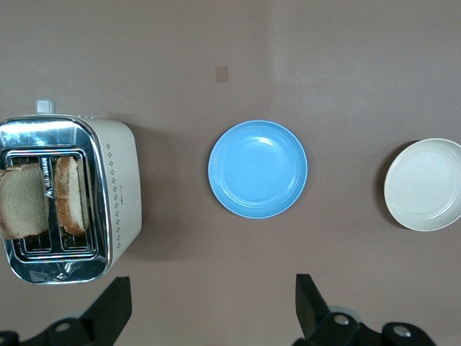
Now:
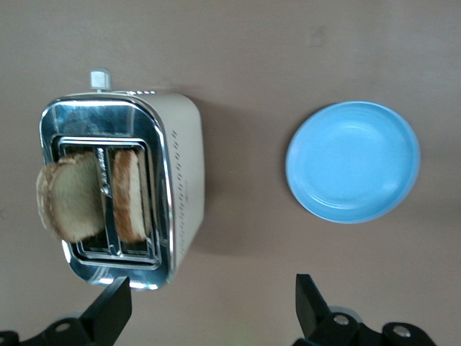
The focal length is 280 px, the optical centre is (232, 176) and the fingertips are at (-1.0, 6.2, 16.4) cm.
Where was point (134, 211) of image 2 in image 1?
[73, 205]
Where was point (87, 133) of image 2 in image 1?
[33, 146]
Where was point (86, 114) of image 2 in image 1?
[32, 130]
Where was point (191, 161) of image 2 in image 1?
[125, 171]
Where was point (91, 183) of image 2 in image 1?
[35, 189]
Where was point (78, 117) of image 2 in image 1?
[24, 133]
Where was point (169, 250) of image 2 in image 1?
[105, 242]
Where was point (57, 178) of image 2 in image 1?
[5, 180]
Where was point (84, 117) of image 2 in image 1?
[30, 132]
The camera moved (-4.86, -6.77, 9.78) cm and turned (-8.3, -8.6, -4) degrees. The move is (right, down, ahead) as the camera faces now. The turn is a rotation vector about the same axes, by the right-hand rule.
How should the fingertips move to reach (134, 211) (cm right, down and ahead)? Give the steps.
Match in image 1: (73, 205)
Lens distortion: small
With the camera's turn undone = (73, 205) rotated by (8.3, 8.6, 4) degrees = (125, 155)
Disparity in y = 155 − 211 = -56 px
Pixels from centre = 155 − 176 = -21 px
Depth = (focal length × move down − pixels from centre × move ahead) ÷ disparity = (280 × (-6.77) − (-21) × 9.78) ÷ (-56) = (-1895.6 − (-205.38)) ÷ (-56) = -1690.22 ÷ (-56) = 30.2 cm
Right of the camera ≈ -10.7 cm
Down from the camera ≈ 3.9 cm
From the fingertips = (right, down, depth) − fingertips = (-10.7, 3.9, 30.2) − (-1.0, 6.2, 16.4) = (-9.7, -2.3, 13.8) cm
Between the fingers? no
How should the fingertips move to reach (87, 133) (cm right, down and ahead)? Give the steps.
Match in image 1: (33, 146)
Lens distortion: small
With the camera's turn undone = (33, 146) rotated by (8.3, 8.6, 4) degrees = (90, 97)
Disparity in y = 97 − 133 = -36 px
Pixels from centre = 97 − 176 = -79 px
Depth = (focal length × move down − pixels from centre × move ahead) ÷ disparity = (280 × (-6.77) − (-79) × 9.78) ÷ (-36) = (-1895.6 − (-772.62)) ÷ (-36) = -1122.98 ÷ (-36) = 31.2 cm
Right of the camera ≈ -16.4 cm
Down from the camera ≈ -4.8 cm
From the fingertips = (right, down, depth) − fingertips = (-16.4, -4.8, 31.2) − (-1.0, 6.2, 16.4) = (-15.4, -11.0, 14.8) cm
Between the fingers? no
